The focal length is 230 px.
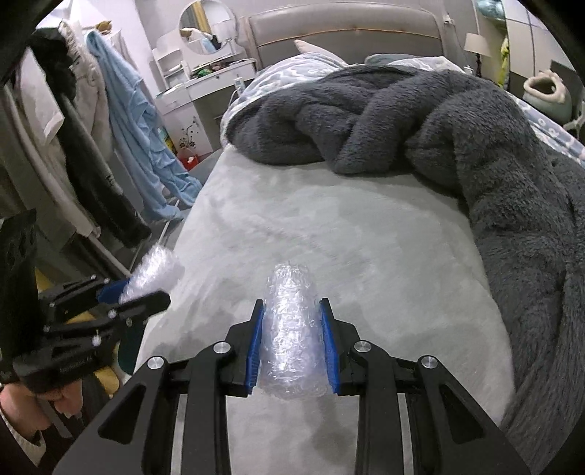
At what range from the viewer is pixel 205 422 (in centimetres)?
4.2

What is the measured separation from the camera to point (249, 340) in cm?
8.3

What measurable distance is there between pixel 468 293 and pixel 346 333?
6.20 inches

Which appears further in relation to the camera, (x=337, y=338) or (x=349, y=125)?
(x=349, y=125)

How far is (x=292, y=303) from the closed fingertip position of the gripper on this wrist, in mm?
27

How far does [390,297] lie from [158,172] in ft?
4.244

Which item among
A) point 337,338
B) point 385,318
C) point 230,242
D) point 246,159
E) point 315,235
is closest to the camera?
point 337,338

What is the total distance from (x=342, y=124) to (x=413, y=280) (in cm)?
24.4

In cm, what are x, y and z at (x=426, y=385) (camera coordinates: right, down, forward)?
(4.4, 4.5, 5.2)

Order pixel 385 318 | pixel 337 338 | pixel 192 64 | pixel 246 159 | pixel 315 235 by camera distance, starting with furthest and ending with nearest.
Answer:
pixel 192 64, pixel 246 159, pixel 315 235, pixel 385 318, pixel 337 338

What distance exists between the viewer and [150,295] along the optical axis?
133 mm

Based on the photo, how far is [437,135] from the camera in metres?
0.180

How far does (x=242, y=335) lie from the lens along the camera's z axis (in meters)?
0.086

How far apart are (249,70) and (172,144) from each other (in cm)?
79.7

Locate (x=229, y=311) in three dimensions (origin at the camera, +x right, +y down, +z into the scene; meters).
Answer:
(-0.062, 0.065, 0.210)

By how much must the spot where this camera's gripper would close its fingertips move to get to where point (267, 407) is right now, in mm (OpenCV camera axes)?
(-20, 89, 11)

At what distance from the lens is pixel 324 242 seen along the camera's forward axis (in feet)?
0.785

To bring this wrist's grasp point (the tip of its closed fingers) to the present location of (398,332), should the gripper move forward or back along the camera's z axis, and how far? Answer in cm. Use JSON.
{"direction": "forward", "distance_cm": 2.9}

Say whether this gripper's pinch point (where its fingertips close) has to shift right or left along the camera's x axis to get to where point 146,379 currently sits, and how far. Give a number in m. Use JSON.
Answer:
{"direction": "left", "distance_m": 0.050}

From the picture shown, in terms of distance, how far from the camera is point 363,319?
0.175m

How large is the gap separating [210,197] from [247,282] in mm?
219

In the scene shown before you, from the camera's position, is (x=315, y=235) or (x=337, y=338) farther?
(x=315, y=235)

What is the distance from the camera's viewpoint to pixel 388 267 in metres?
0.201

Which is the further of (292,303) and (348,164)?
(348,164)

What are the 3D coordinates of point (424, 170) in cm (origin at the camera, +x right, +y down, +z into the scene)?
(17.2, -9.8, 24.2)

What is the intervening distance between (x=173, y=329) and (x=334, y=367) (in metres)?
0.207

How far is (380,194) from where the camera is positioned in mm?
273
